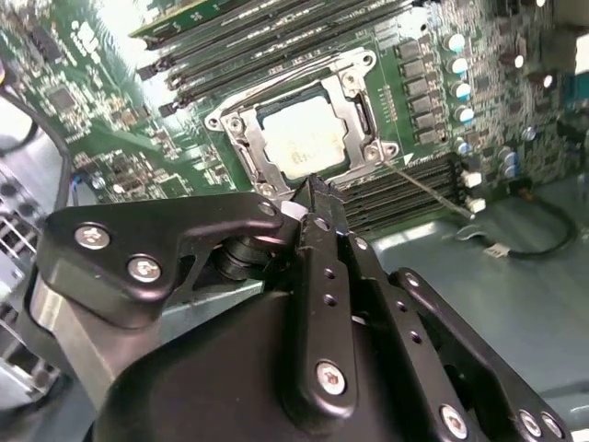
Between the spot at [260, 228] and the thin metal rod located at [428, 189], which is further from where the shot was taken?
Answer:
The thin metal rod located at [428, 189]
